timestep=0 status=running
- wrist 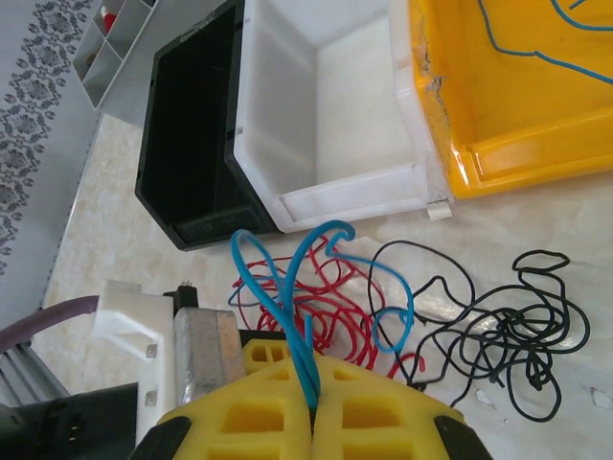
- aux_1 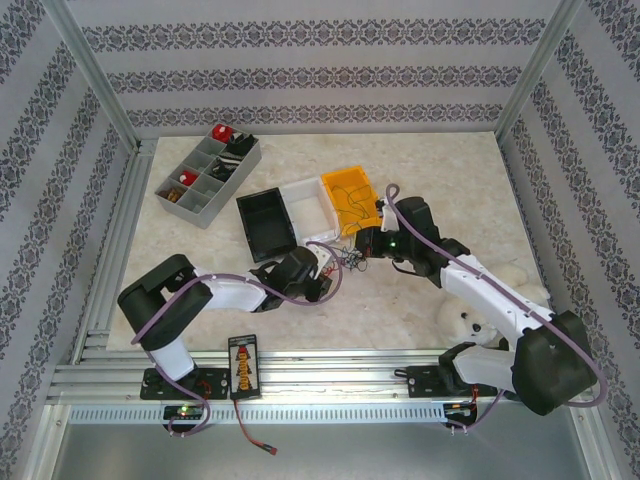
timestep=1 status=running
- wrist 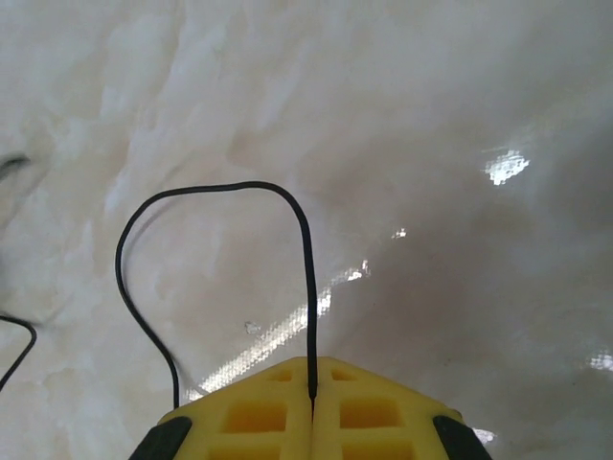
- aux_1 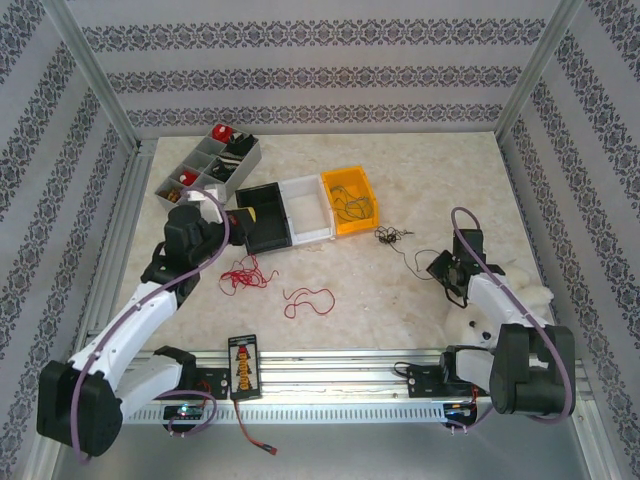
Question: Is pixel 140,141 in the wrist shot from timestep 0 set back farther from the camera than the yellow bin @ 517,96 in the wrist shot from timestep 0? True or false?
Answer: true

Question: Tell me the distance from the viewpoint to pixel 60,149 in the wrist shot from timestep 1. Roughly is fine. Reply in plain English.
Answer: The picture puts pixel 60,149 in the wrist shot from timestep 1 at a depth of 14 cm.

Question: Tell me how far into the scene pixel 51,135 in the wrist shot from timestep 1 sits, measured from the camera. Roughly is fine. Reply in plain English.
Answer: Pixel 51,135 in the wrist shot from timestep 1 sits 15 cm from the camera.

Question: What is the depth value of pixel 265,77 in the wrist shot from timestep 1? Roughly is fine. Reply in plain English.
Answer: From the lens, pixel 265,77 in the wrist shot from timestep 1 is about 12 cm away.

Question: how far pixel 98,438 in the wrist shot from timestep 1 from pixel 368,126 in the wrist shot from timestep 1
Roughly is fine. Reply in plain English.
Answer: As the crow flies, pixel 98,438 in the wrist shot from timestep 1 to pixel 368,126 in the wrist shot from timestep 1 is 15 cm.

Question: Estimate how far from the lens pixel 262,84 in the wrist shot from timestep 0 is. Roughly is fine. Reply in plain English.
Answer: Looking through the camera, pixel 262,84 in the wrist shot from timestep 0 is about 27 cm away.

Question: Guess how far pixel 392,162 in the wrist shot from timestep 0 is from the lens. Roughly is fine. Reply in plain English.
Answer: Relative to the camera, pixel 392,162 in the wrist shot from timestep 0 sits at a depth of 26 cm.

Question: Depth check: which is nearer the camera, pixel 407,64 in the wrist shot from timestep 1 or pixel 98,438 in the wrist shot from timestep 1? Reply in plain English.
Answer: Between pixel 407,64 in the wrist shot from timestep 1 and pixel 98,438 in the wrist shot from timestep 1, the lens is nearest to pixel 407,64 in the wrist shot from timestep 1.

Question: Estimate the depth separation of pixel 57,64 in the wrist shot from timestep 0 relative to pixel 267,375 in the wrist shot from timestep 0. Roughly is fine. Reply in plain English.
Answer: The front-to-back separation from pixel 267,375 in the wrist shot from timestep 0 back to pixel 57,64 in the wrist shot from timestep 0 is 55 cm.

